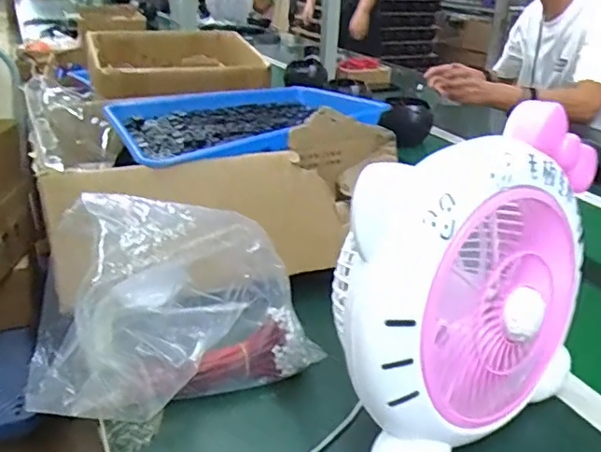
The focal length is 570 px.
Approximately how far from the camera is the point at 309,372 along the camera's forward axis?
0.567 m

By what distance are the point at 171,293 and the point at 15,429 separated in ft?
2.678

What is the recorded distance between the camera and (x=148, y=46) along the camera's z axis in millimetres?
952

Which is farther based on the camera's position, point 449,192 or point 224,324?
point 224,324

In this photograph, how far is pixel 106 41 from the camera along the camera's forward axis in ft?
3.011

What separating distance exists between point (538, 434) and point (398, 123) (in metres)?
0.770

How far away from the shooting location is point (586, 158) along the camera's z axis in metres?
0.468

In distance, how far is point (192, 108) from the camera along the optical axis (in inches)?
30.75

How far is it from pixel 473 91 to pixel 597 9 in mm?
466

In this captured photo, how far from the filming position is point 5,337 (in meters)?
1.143

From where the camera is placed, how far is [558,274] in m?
0.455

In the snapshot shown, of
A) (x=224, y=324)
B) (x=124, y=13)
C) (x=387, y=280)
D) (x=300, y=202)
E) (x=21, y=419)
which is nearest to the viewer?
(x=387, y=280)

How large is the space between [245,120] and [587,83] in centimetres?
88.9

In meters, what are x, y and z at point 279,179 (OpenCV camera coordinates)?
(-0.023, -0.052, 0.637)

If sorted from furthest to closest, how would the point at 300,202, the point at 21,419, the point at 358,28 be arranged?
the point at 358,28
the point at 21,419
the point at 300,202

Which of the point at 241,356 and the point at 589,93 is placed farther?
the point at 589,93

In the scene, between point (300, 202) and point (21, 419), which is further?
point (21, 419)

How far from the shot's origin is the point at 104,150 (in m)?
0.756

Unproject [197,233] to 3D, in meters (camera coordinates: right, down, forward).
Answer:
(-0.079, 0.005, 0.435)

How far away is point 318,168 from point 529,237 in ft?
0.925

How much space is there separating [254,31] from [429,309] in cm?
210.6

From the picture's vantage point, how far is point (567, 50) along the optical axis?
4.513 feet

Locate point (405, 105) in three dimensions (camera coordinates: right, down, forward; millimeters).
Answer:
(216, -247, 1171)
